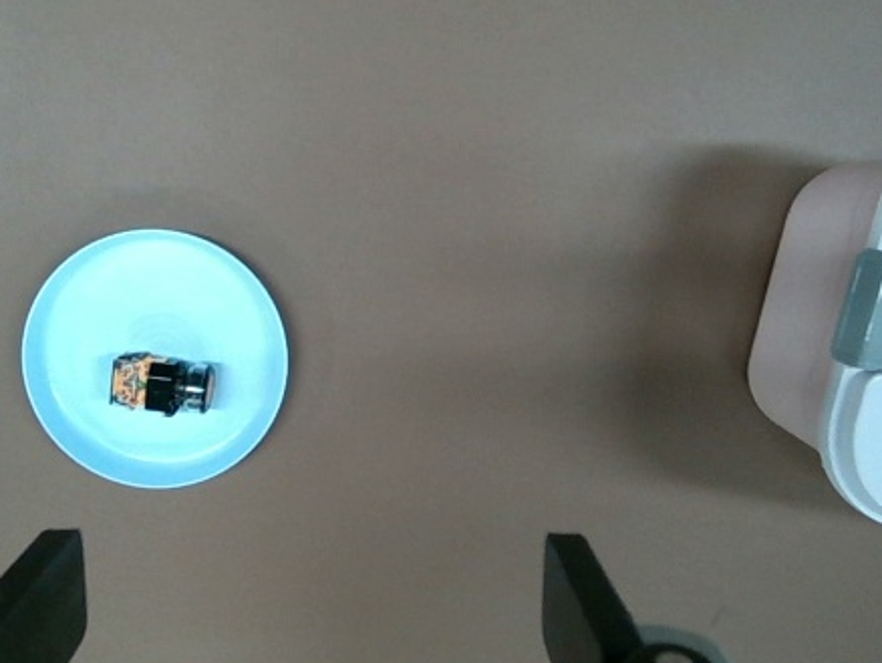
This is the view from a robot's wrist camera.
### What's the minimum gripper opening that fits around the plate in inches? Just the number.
7.4

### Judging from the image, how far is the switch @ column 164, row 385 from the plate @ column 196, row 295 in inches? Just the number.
2.7

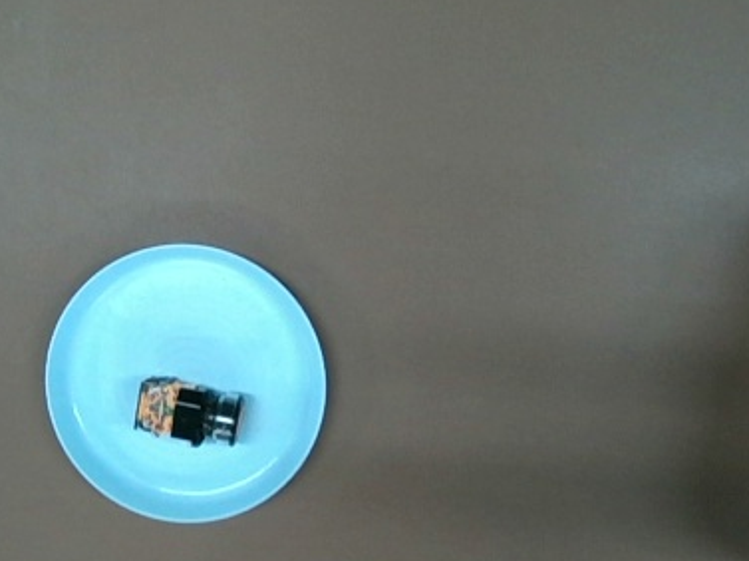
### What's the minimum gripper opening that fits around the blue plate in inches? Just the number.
7.4

